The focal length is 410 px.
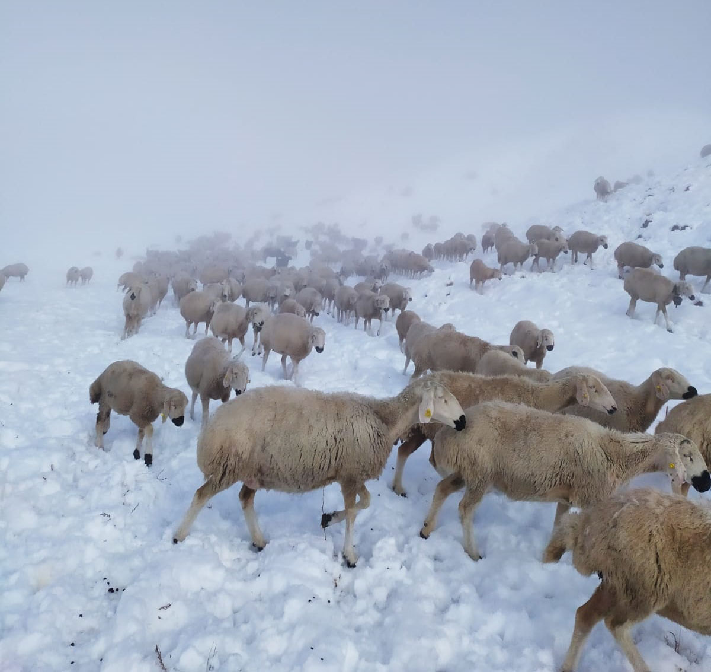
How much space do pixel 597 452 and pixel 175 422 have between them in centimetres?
709

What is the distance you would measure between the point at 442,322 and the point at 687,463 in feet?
51.6

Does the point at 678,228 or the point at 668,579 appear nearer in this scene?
the point at 668,579

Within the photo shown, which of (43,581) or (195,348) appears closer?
(43,581)

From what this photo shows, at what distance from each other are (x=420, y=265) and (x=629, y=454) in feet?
99.3

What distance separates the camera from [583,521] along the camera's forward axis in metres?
3.96

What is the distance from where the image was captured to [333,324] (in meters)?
23.8

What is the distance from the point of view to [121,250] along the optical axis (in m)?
60.0

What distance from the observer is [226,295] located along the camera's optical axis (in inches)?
809

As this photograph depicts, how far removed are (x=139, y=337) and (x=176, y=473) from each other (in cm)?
1096

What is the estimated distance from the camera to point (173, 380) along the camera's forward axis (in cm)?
1216

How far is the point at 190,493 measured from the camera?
6.69 meters

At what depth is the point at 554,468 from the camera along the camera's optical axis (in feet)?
17.1

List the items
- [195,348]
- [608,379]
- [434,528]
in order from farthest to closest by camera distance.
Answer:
[195,348] → [608,379] → [434,528]

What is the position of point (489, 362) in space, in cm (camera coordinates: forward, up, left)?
(1005, -66, -331)

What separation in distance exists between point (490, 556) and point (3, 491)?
700 centimetres

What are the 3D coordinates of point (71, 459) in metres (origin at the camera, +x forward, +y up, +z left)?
(7.19, -2.18, 5.00)

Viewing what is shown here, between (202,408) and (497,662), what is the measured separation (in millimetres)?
8750

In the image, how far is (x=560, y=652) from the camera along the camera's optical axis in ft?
13.1

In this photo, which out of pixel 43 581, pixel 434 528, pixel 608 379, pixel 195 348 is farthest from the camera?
pixel 195 348

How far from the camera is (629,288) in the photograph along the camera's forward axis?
53.9 feet

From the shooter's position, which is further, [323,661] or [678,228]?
[678,228]

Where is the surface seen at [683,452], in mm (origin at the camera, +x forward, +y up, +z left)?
(4887, -1397, -3925)
